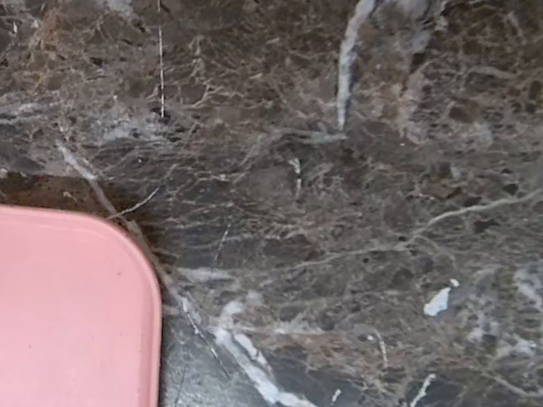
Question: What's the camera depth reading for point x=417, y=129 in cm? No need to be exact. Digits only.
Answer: 22

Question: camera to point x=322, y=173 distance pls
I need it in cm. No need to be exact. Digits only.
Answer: 22

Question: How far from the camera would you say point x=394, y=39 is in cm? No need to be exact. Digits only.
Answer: 21

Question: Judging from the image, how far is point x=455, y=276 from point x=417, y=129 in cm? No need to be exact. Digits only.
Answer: 5

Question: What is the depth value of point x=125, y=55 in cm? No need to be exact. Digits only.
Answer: 21

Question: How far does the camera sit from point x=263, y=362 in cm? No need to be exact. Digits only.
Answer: 23

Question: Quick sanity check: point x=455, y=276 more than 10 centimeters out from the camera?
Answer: Yes.

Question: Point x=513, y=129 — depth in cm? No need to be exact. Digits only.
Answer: 22

